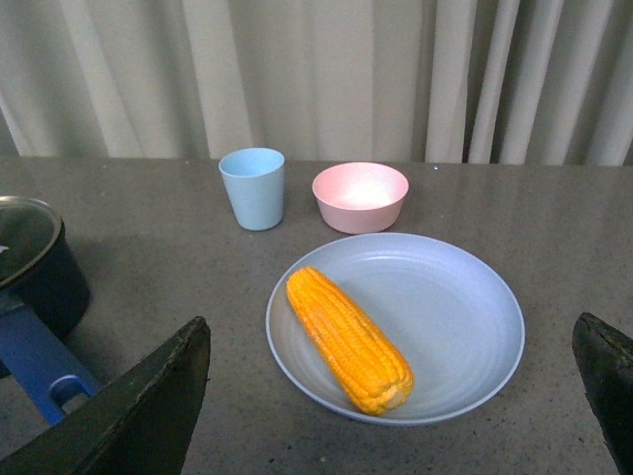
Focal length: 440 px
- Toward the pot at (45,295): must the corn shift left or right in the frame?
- Left
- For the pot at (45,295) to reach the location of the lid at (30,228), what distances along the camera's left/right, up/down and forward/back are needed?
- Left: 57 millimetres; up: 58 millimetres; forward: 59 millimetres
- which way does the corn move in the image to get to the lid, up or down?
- Up
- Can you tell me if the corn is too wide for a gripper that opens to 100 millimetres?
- No
